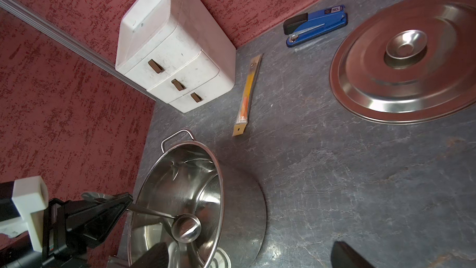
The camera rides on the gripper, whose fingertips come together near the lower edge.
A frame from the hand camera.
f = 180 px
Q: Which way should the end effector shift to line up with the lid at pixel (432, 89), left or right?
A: right
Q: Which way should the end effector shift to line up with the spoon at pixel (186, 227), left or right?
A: left
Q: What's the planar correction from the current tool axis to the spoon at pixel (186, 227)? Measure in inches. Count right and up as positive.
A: (-6.0, -10.1)
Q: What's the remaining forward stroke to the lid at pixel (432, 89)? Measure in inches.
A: 9.7
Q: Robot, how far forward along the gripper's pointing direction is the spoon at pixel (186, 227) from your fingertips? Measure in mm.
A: 246
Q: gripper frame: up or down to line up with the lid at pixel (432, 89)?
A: up
